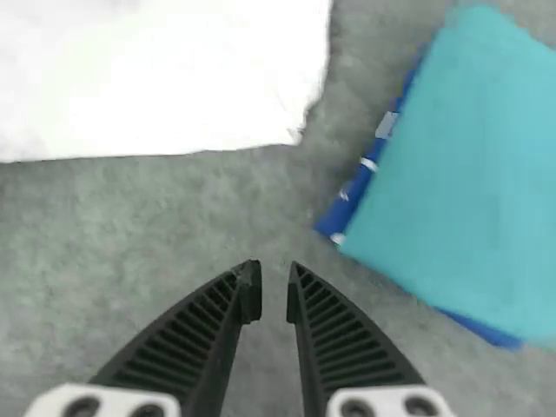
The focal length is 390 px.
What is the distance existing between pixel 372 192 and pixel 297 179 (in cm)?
4.9

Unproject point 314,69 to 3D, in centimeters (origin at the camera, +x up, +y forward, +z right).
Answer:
(8.9, 25.0, 1.8)

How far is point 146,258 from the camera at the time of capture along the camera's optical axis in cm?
23.7

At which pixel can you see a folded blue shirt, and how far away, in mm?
(347, 213), 238 mm

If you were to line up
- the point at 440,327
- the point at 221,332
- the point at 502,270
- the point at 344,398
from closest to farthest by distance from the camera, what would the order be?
1. the point at 344,398
2. the point at 221,332
3. the point at 502,270
4. the point at 440,327

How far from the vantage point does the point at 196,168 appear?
24.0 cm

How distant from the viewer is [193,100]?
23.8 centimetres

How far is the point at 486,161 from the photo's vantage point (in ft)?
0.753

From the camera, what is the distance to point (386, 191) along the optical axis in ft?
0.752

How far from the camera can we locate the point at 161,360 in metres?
0.086

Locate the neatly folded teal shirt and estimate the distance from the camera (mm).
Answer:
(473, 164), 229 mm

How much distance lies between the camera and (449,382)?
27.5 cm

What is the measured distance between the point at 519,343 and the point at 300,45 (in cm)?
23.5

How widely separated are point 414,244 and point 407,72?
4.60 inches

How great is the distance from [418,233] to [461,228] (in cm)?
2.5

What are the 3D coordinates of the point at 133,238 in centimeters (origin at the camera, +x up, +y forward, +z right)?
(-1.8, 23.5, -9.2)

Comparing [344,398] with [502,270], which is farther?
[502,270]

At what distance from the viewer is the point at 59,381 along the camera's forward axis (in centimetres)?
23.2

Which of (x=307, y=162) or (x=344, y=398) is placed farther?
(x=307, y=162)
